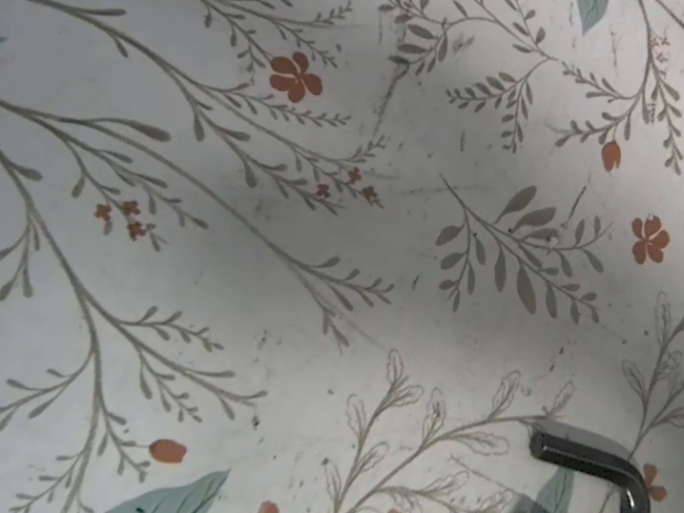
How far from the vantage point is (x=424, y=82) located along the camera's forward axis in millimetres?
208

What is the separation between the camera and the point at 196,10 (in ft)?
0.664

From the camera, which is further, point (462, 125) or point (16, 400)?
point (462, 125)

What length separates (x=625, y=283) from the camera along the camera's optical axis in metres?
0.207

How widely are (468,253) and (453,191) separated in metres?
0.019

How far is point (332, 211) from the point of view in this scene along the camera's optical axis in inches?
7.85

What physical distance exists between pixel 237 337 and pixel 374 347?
0.038 meters

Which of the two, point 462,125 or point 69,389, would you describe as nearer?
point 69,389

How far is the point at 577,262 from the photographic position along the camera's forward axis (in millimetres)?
206

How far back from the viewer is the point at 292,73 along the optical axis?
203mm

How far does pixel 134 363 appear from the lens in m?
0.189

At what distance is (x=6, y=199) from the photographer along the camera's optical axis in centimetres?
19.1

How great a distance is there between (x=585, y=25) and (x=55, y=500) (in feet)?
0.678

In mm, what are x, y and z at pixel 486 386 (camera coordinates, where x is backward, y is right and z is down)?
(-197, 46, 38)

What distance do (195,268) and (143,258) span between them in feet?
0.042

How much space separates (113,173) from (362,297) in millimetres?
73

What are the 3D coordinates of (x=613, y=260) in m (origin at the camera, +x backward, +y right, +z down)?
(-0.207, 0.094, 0.002)

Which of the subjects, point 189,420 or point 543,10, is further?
point 543,10

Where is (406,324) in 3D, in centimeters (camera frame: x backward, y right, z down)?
(-19.7, 2.1, 1.9)

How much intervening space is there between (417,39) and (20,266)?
0.124m

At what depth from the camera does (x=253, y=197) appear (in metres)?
0.197
